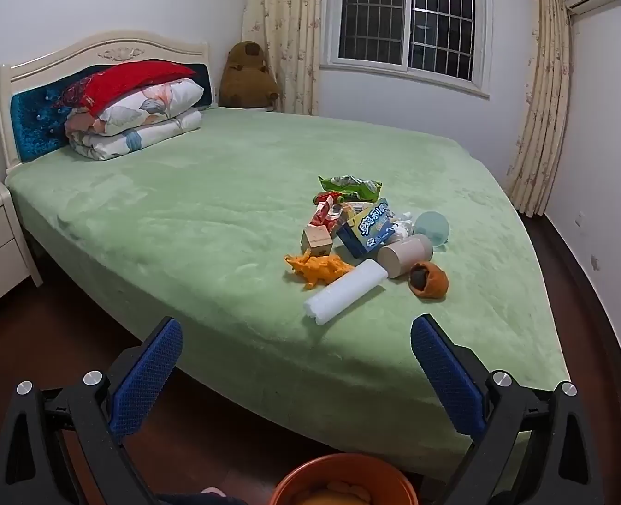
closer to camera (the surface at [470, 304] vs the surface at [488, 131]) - the surface at [470, 304]
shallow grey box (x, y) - not in the image
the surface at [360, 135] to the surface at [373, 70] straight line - 128cm
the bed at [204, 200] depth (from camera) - 58cm
